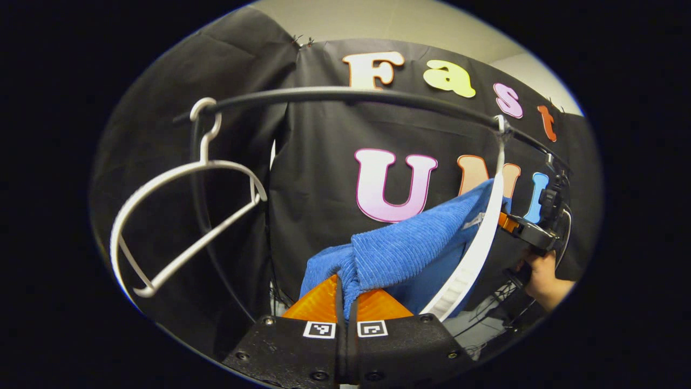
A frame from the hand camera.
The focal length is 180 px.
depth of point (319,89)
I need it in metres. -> Around 0.127 m
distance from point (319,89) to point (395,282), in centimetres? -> Around 18.9 cm
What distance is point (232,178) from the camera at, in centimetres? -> Around 45.6 cm
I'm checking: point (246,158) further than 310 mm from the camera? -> Yes
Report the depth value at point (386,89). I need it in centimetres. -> Around 54.6 cm
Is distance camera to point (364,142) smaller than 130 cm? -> Yes
